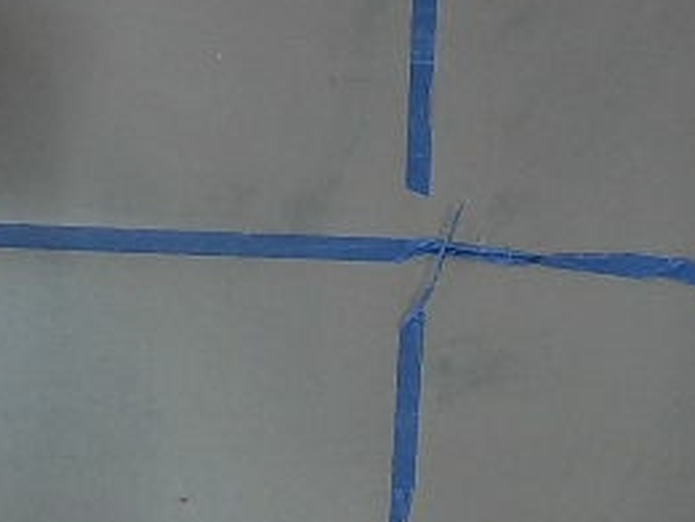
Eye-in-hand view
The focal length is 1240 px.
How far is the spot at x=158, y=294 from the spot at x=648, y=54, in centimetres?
22.4 centimetres or so.
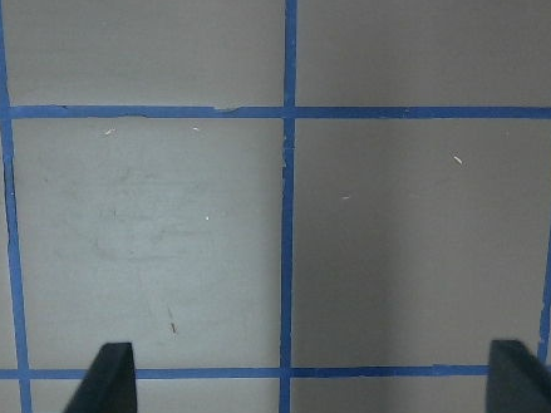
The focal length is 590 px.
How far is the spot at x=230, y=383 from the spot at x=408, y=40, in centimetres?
34.2 centimetres or so.
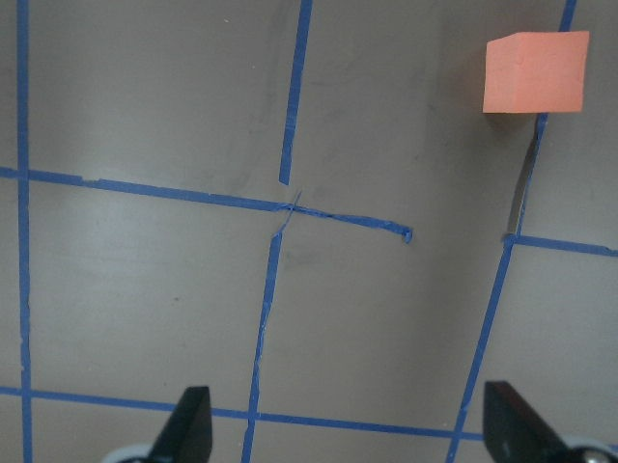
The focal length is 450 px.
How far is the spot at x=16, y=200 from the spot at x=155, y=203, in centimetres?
13.2 centimetres or so.
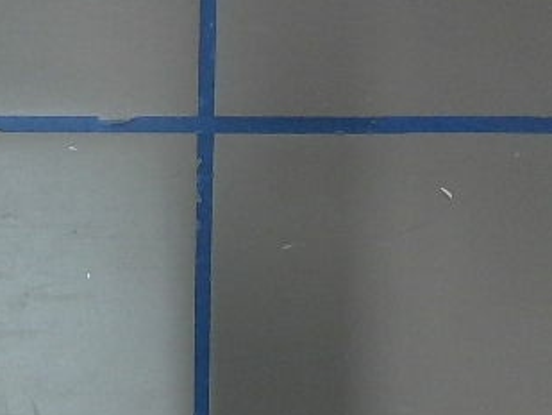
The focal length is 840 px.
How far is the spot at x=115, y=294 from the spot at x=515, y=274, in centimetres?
24.9 centimetres or so.
